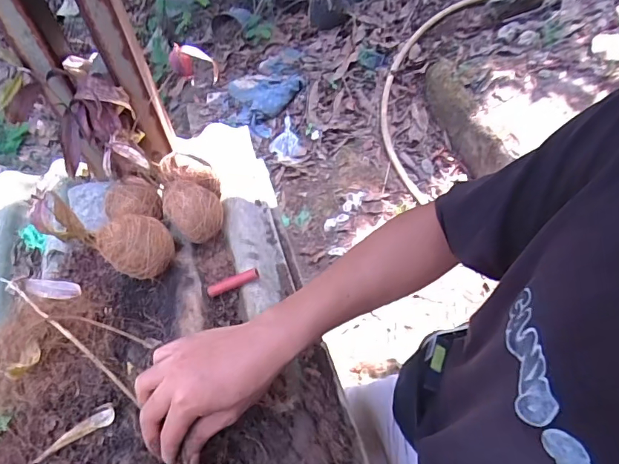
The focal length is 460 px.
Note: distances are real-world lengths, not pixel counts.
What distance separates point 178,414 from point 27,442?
172 mm

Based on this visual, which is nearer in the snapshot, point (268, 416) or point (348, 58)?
point (268, 416)

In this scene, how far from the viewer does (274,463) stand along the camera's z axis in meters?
0.40

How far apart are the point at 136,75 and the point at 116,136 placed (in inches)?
2.88

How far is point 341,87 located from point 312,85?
0.11m

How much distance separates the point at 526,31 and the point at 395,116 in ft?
1.75

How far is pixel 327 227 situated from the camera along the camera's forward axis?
144.1 centimetres

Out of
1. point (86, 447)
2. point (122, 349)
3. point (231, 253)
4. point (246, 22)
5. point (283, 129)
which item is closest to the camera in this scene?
point (86, 447)

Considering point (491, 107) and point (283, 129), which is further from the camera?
point (283, 129)

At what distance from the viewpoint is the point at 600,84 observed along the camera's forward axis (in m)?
1.42

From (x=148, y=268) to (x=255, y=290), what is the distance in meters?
0.12

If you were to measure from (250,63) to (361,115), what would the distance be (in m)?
0.51

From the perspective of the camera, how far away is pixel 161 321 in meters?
0.49

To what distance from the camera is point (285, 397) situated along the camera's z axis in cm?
42.4

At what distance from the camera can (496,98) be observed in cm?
145.9

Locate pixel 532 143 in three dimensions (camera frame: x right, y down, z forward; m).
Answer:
(0.671, -0.267, 1.371)

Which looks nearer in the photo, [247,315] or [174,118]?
[247,315]

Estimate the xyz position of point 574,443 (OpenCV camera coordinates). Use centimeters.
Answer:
(14.5, 11.6, 25.0)

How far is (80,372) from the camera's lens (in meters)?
0.44

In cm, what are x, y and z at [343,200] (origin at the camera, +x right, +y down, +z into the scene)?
(11.1, -10.4, 150.0)

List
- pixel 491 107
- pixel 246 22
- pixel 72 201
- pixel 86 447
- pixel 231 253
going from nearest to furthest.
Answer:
pixel 86 447 < pixel 231 253 < pixel 72 201 < pixel 491 107 < pixel 246 22

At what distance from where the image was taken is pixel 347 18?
196.8 cm

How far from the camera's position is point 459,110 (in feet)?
4.90
